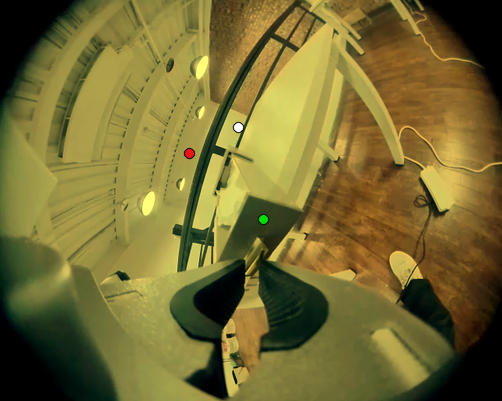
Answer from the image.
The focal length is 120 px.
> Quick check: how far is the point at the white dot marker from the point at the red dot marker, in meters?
2.428
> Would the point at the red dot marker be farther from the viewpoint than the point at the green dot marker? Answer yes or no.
yes
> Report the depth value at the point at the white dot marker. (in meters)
4.864
